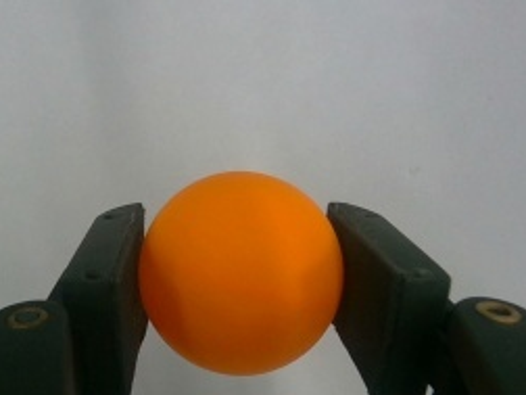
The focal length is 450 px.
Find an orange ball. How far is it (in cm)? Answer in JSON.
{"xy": [238, 270], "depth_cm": 8.8}
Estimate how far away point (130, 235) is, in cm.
9.6
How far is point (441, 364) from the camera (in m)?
0.08
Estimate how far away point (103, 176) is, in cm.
18.6
